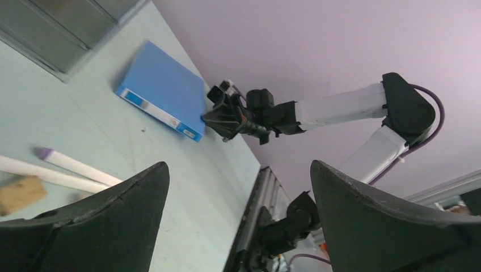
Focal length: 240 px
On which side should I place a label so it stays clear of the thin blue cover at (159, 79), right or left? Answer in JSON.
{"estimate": "right"}

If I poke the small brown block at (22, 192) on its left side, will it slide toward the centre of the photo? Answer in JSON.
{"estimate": "yes"}

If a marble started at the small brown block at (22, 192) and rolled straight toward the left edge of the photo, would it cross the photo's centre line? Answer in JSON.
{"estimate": "no"}

